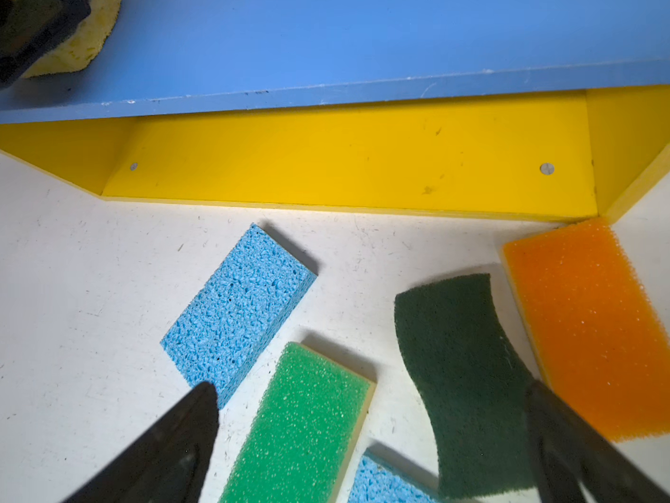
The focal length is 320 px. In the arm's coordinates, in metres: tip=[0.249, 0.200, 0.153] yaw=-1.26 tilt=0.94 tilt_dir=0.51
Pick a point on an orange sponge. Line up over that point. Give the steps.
Orange sponge: at (611, 366)
Where the gripper would land: (418, 383)
Offset right in the picture ≈ 0.110 m
Offset up in the picture ≈ 0.008 m
Picture right, in the arm's axes = (cos(yaw), sin(yaw)) = (cos(-1.26), sin(-1.26)) = (0.306, -0.952)
Picture up, in the arm's axes = (-sin(yaw), cos(yaw)) = (0.952, 0.306)
Move = offset right × picture right + offset up × picture up = 0.110 × (0.306, -0.952) + 0.008 × (0.952, 0.306) = (0.041, -0.102) m
Target = tip + move = (0.249, 0.200) + (0.041, -0.102) = (0.290, 0.098) m
Distance to move = √(0.041² + (-0.102)²) = 0.110 m
Lined up before moving (within 0.02 m)? 0.110 ≥ 0.02, so no
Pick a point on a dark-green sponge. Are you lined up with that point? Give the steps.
Dark-green sponge: at (472, 378)
Where the gripper would land: (418, 383)
Offset right in the picture ≈ 0.033 m
Offset up in the picture ≈ 0.003 m
Picture right, in the arm's axes = (cos(yaw), sin(yaw)) = (cos(-1.26), sin(-1.26)) = (0.306, -0.952)
Picture up, in the arm's axes = (-sin(yaw), cos(yaw)) = (0.952, 0.306)
Move = offset right × picture right + offset up × picture up = 0.033 × (0.306, -0.952) + 0.003 × (0.952, 0.306) = (0.013, -0.030) m
Target = tip + move = (0.249, 0.200) + (0.013, -0.030) = (0.262, 0.170) m
Distance to move = √(0.013² + (-0.030)²) = 0.033 m
Lined up (within 0.02 m)? 0.033 ≥ 0.02, so no
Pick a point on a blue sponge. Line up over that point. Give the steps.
Blue sponge: at (240, 308)
Where the gripper would land: (418, 383)
Offset right in the picture ≈ -0.142 m
Offset up in the picture ≈ 0.052 m
Picture right, in the arm's axes = (cos(yaw), sin(yaw)) = (cos(-1.26), sin(-1.26)) = (0.306, -0.952)
Picture up, in the arm's axes = (-sin(yaw), cos(yaw)) = (0.952, 0.306)
Move = offset right × picture right + offset up × picture up = -0.142 × (0.306, -0.952) + 0.052 × (0.952, 0.306) = (0.006, 0.151) m
Target = tip + move = (0.249, 0.200) + (0.006, 0.151) = (0.255, 0.351) m
Distance to move = √(0.006² + 0.151²) = 0.151 m
Lined up before moving (within 0.02 m)? 0.151 ≥ 0.02, so no
